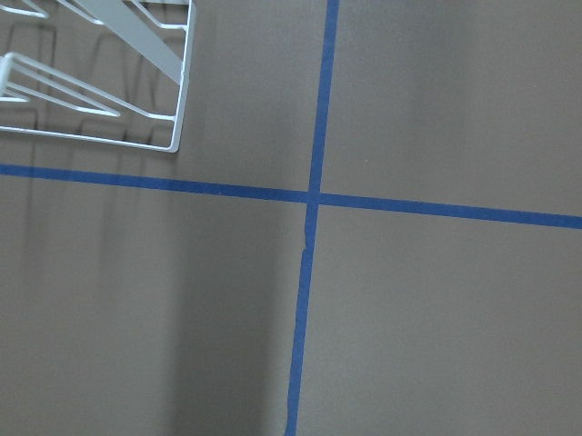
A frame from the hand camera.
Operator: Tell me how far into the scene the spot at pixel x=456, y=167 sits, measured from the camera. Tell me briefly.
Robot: About 348 millimeters from the camera.
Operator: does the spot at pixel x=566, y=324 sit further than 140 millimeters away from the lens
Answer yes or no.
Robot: yes
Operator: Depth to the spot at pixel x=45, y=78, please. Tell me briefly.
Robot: Estimated at 365 millimeters.
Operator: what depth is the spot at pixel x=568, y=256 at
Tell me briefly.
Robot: Somewhere near 339 millimeters.
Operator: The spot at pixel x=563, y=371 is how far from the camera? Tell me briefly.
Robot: Maybe 340 millimeters.
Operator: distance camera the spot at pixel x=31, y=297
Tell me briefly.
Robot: Somewhere near 382 millimeters.
